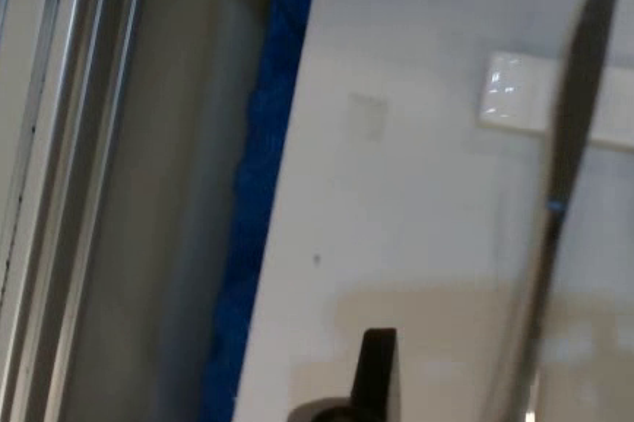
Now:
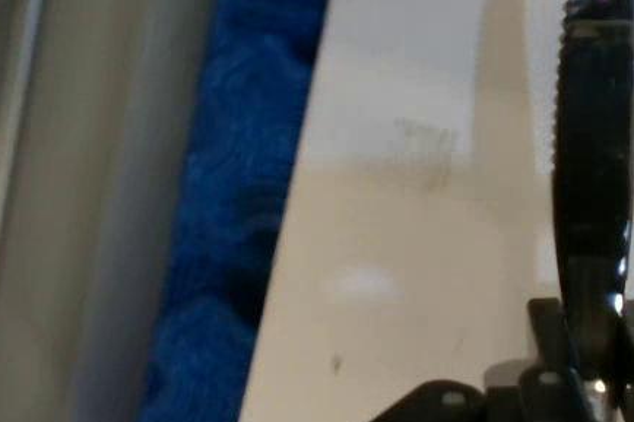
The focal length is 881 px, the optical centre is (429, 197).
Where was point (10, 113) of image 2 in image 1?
[109, 115]
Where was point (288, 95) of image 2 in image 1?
hidden
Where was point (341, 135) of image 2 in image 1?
[316, 106]
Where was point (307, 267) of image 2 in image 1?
[296, 195]
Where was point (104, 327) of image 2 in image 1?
[181, 319]
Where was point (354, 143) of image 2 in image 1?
[324, 112]
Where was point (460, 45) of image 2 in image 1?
[389, 44]
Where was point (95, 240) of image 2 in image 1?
[174, 245]
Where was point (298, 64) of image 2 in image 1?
hidden
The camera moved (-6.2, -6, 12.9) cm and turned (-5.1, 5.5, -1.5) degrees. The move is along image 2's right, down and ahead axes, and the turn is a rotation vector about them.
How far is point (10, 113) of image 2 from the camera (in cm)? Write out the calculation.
Match in image 1: (109, 115)
Lens distortion: small
Corrected for the turn = (109, 115) rotated by (5.1, -5.5, 1.5) degrees = (8, 20)
Shift in y = 20 - 113 = -93 px
Pixels from centre = 20 - 197 = -177 px
Depth = (focal length × move down - pixels from centre × move ahead) / shift = (881 × (-6) - (-177) × 12.9) / (-93) = (-5286 - (-2283.3)) / (-93) = -3002.7 / (-93) = 32.3 cm
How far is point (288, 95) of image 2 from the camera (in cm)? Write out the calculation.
Match in image 1: hidden, so can't triangulate
Depth ≈ 48.2 cm
